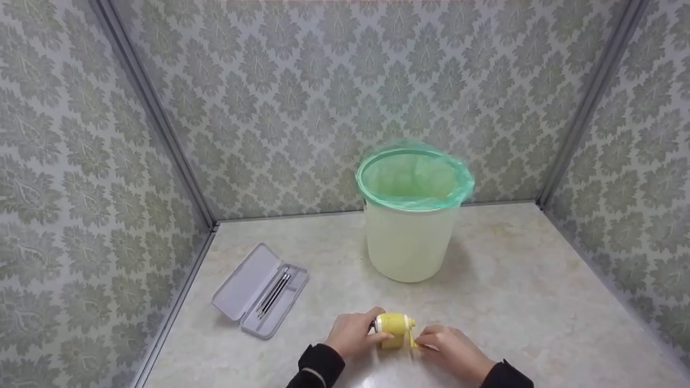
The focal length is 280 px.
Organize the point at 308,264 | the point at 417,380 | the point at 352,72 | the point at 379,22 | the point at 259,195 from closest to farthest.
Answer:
the point at 417,380
the point at 379,22
the point at 352,72
the point at 308,264
the point at 259,195

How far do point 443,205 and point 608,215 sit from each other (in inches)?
22.08

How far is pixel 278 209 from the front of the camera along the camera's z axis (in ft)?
3.341

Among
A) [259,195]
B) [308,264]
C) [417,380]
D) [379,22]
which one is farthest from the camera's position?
[259,195]

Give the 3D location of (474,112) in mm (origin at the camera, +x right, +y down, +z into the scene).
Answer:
(357, -235, 817)

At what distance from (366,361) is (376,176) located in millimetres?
437

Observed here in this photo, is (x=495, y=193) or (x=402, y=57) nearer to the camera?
(x=402, y=57)

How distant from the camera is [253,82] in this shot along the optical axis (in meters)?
0.748

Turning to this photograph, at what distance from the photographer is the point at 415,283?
0.754 m

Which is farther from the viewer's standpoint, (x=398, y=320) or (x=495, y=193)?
(x=495, y=193)

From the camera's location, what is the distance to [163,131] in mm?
797

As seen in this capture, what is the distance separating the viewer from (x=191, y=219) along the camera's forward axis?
940 mm

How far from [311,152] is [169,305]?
1.944 ft

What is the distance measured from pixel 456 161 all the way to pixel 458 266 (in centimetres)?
30.7

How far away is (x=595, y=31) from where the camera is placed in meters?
0.708

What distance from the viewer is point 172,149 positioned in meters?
0.830

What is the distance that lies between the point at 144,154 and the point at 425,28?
0.777m

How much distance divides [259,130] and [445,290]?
677 mm

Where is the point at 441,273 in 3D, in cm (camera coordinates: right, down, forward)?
(25.0, 21.7, 77.9)

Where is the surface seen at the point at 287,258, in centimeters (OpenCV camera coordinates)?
(-18.6, 19.1, 84.1)

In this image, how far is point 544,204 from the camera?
3.315 ft

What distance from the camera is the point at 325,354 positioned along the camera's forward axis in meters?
0.522

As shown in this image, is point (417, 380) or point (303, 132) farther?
point (303, 132)
